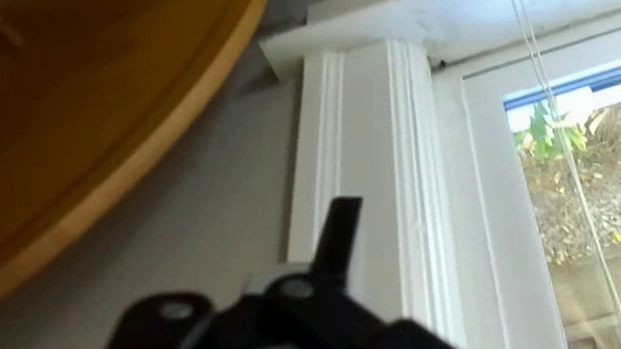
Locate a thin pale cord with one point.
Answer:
(580,187)

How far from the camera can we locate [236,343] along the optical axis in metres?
0.114

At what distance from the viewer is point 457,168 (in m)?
0.535

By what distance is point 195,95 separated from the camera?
20.85 inches

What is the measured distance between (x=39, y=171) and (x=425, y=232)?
291 mm

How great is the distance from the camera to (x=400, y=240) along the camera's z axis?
17.56 inches

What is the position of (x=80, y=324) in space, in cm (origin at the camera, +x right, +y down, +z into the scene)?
(-16.8, 11.1, 54.4)

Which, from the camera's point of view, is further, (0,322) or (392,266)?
(0,322)

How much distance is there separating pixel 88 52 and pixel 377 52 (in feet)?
0.865

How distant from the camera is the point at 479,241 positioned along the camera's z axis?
0.486m

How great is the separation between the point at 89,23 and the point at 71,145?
0.192 metres

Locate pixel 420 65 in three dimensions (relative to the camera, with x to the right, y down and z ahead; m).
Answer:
(0.097, -0.096, 0.590)

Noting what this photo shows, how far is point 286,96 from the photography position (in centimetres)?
62.6

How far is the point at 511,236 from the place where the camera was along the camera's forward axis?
48.1cm

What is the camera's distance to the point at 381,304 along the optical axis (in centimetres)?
42.1

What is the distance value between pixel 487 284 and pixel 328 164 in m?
0.149

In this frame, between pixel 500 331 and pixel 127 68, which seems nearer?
pixel 500 331
